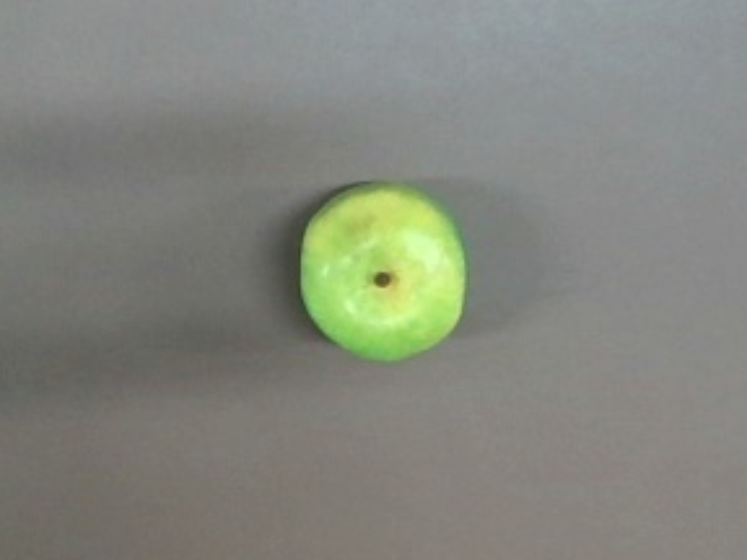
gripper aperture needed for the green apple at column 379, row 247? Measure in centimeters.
7.1
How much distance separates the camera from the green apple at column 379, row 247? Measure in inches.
17.0
